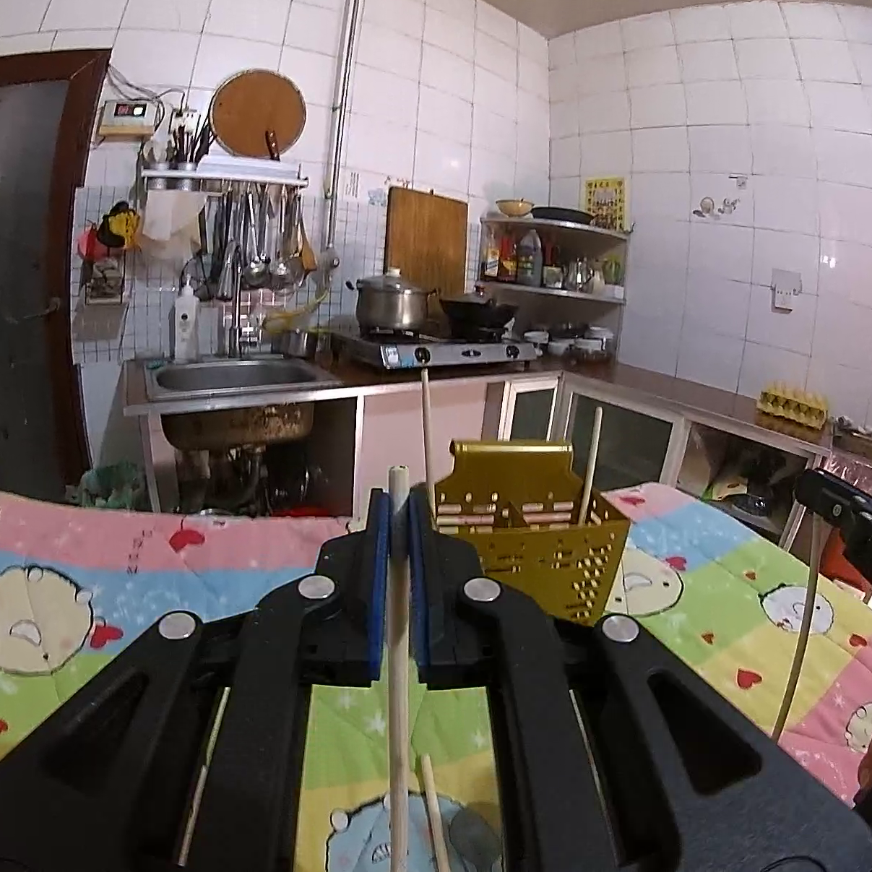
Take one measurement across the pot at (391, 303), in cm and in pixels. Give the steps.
Real size ~ 23.6 cm
Edges: (357, 298), (428, 300)
Size in the image = sqrt((428 - 357)**2 + (300 - 298)**2) = 71 px
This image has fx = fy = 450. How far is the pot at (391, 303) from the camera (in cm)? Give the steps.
Depth = focal length * real size / size in the image = 450 * 23.6 / 71 = 149.6 cm
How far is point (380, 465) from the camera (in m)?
1.35
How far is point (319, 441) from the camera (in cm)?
142.8
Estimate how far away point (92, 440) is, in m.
1.32
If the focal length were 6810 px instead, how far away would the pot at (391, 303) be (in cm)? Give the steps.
Depth = focal length * real size / size in the image = 6810 * 23.6 / 71 = 2263.6 cm
